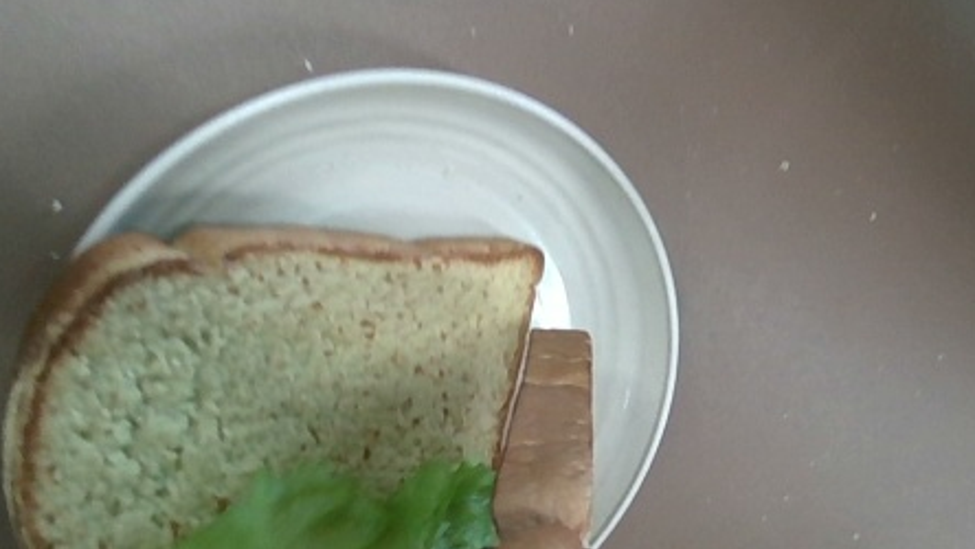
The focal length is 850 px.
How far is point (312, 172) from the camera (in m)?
0.245
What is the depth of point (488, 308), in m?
0.273
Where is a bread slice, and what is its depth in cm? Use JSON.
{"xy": [211, 356], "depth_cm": 21.9}
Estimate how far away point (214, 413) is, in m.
0.223
